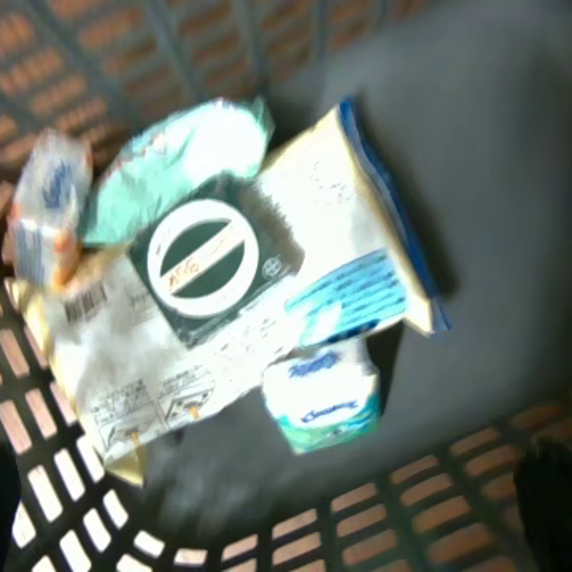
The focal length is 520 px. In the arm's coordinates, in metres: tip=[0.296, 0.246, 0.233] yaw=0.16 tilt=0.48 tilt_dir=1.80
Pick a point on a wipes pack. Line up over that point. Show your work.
Wipes pack: pixel (228, 294)
Going straight down, the gripper lands at: (271, 363)
Offset right in the picture ≈ -0.022 m
Offset up in the picture ≈ 0.034 m
Picture right, in the arm's axes = (cos(yaw), sin(yaw)) = (cos(0.16), sin(0.16)) = (0.987, 0.159)
Picture up, in the arm's axes = (-sin(yaw), cos(yaw)) = (-0.159, 0.987)
Move = offset right × picture right + offset up × picture up = -0.022 × (0.987, 0.159) + 0.034 × (-0.159, 0.987) = (-0.027, 0.030) m
Goal = tip + move = (0.296, 0.246) + (-0.027, 0.030) = (0.269, 0.276) m
Distance to move = √((-0.027)² + 0.030²) = 0.040 m
Already lined up (within 0.02 m)? 0.040 ≥ 0.02, so no
